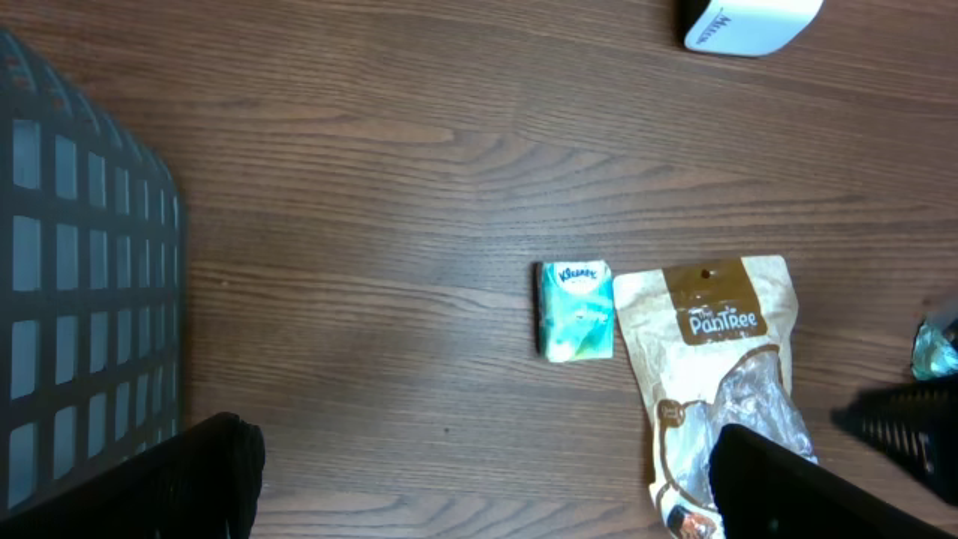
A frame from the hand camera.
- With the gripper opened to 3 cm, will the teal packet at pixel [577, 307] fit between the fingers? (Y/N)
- N
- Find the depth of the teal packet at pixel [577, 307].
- 35.5 cm
